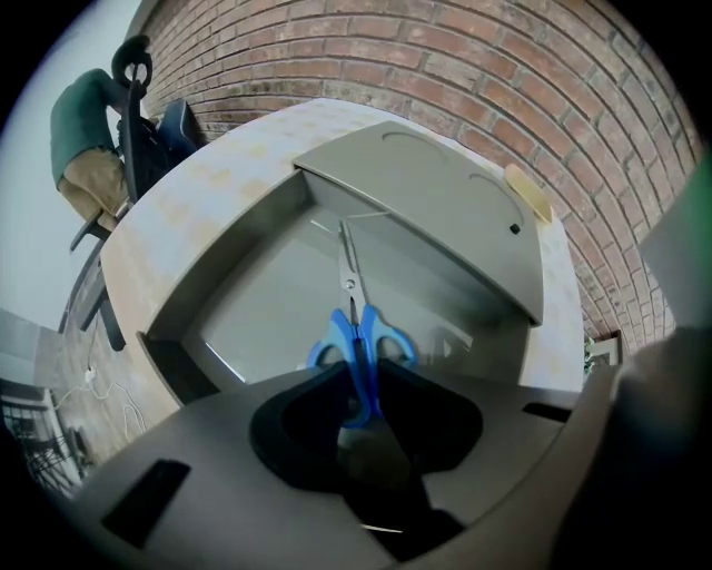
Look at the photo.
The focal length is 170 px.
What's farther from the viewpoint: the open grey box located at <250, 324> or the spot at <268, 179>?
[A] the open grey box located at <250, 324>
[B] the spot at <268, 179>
B
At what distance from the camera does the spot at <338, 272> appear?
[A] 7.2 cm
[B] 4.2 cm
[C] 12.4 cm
C
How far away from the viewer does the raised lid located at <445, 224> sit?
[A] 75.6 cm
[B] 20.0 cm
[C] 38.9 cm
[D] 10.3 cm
D
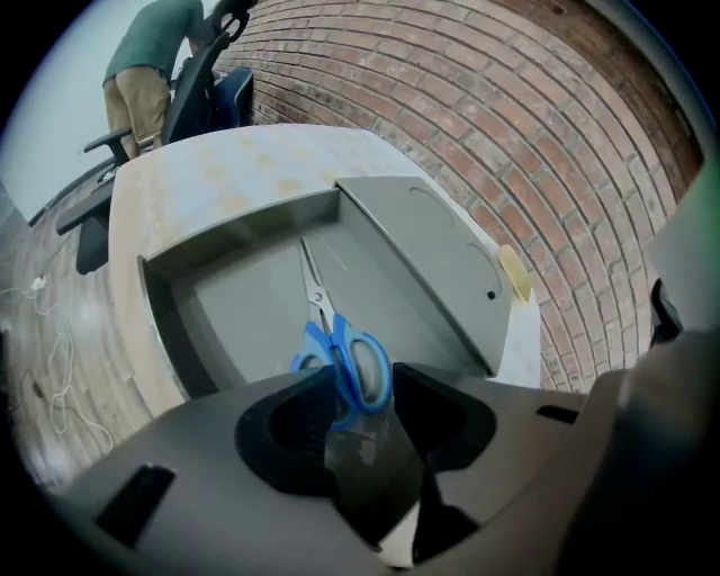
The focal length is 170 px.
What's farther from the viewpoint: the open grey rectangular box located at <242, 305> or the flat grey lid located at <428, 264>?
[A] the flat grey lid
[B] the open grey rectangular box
A
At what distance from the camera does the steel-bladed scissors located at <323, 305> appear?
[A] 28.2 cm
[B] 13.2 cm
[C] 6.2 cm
B
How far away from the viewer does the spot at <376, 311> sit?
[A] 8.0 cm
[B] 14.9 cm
B
